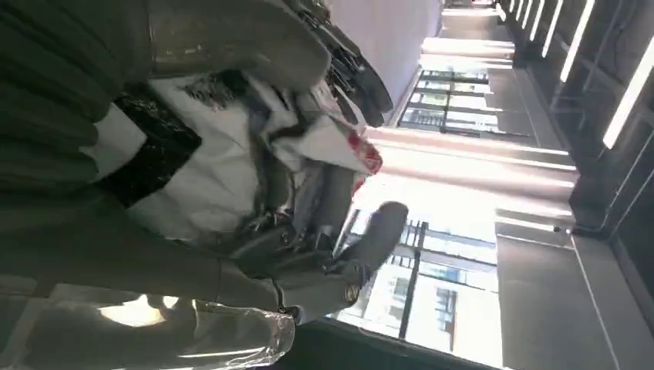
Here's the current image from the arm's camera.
- From this vantage point, how far off is pixel (x=519, y=223), in m?
- About 2.63 metres
- What depth does the camera see pixel (x=633, y=299) at, in m?
- About 2.02 metres
- Given pixel (x=597, y=272) and pixel (x=548, y=156), return the one farther from the camera.
- Pixel (x=548, y=156)
- Pixel (x=597, y=200) — depth, in m?
- About 2.43 metres
- What's the distance from my viewpoint to pixel (x=607, y=229), in m?
- About 2.32 metres
- What's the z-distance of pixel (x=591, y=267) from the camera, in m?
- About 2.22 metres
